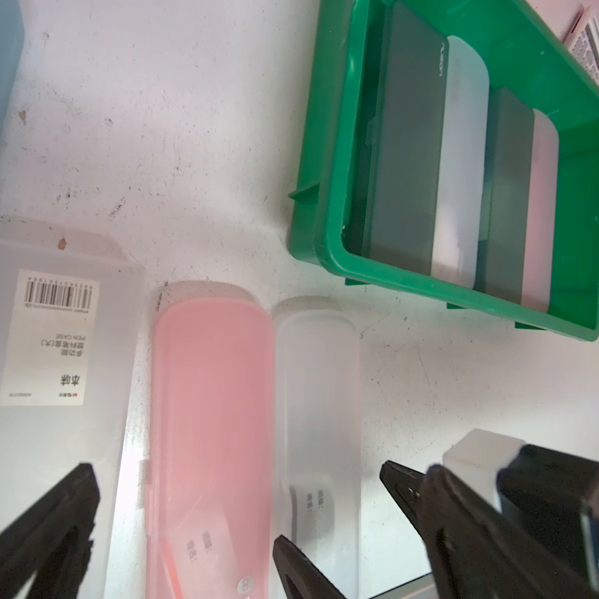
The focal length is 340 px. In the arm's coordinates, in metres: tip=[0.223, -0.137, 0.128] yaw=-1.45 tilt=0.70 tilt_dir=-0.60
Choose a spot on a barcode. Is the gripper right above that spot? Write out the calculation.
Barcode: at (44, 294)
Where the gripper would land: (165, 396)
Gap right in the image ≈ -0.058 m
Gap up in the image ≈ 0.053 m
Image right, in the arm's axes = (cos(yaw), sin(yaw)) = (cos(-1.45), sin(-1.45)) = (0.121, -0.993)
Image up, in the arm's axes = (-sin(yaw), cos(yaw)) = (0.993, 0.121)
Move = gap right * image right + gap up * image up = -0.058 * (0.121, -0.993) + 0.053 * (0.993, 0.121) = (0.046, 0.064) m
Target = tip + move = (0.223, -0.137) + (0.046, 0.064) = (0.269, -0.073) m
Length of the move = sqrt(0.046^2 + 0.064^2) = 0.079 m
Lined up (within 0.02 m)? 0.079 >= 0.02, so no
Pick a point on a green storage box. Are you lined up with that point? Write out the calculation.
Green storage box: at (530, 63)
Where the gripper would land: (165, 396)
Gap right in the image ≈ 0.335 m
Gap up in the image ≈ 0.264 m
Image right, in the arm's axes = (cos(yaw), sin(yaw)) = (cos(-1.45), sin(-1.45)) = (0.121, -0.993)
Image up, in the arm's axes = (-sin(yaw), cos(yaw)) = (0.993, 0.121)
Move = gap right * image right + gap up * image up = 0.335 * (0.121, -0.993) + 0.264 * (0.993, 0.121) = (0.303, -0.301) m
Target = tip + move = (0.223, -0.137) + (0.303, -0.301) = (0.526, -0.438) m
Length of the move = sqrt(0.303^2 + (-0.301)^2) = 0.427 m
Lined up (within 0.02 m)? 0.427 >= 0.02, so no
